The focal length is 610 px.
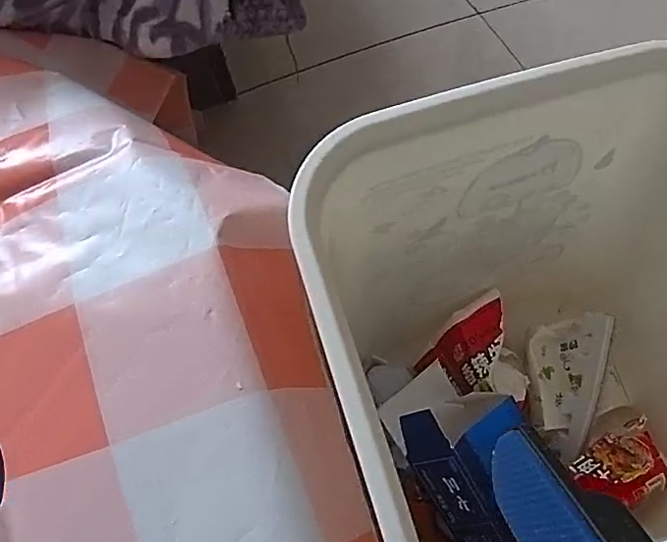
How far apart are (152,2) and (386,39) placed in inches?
12.29

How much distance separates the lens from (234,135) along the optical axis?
0.554 metres

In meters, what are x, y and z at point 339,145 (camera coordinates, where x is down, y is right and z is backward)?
(-0.046, 0.003, -0.222)

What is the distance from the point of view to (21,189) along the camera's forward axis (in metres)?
0.237

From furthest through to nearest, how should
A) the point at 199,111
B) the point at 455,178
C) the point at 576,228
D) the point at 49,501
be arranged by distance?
the point at 199,111
the point at 576,228
the point at 455,178
the point at 49,501

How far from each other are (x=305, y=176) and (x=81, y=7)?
25.0 centimetres

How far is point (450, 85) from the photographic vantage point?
0.560 metres

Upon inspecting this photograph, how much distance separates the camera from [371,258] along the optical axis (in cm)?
30.0

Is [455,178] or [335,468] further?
[455,178]

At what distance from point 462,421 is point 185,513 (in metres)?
0.219

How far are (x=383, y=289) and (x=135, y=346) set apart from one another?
170mm

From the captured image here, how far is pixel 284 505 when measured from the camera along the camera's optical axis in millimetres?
175

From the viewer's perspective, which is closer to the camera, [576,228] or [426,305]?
[576,228]

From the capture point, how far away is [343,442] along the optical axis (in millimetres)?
196

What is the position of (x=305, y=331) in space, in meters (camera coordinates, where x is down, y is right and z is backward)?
(0.021, -0.010, -0.211)

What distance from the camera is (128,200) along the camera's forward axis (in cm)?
22.8

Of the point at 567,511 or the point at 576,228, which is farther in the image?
the point at 576,228

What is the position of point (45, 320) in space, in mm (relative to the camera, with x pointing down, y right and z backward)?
(19, -105, -205)

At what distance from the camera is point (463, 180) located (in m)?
0.271

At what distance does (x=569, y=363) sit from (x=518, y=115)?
9.00 inches

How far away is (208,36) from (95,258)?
226mm

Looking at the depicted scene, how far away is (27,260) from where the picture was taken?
218 millimetres

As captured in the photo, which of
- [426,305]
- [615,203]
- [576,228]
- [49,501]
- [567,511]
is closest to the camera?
[567,511]
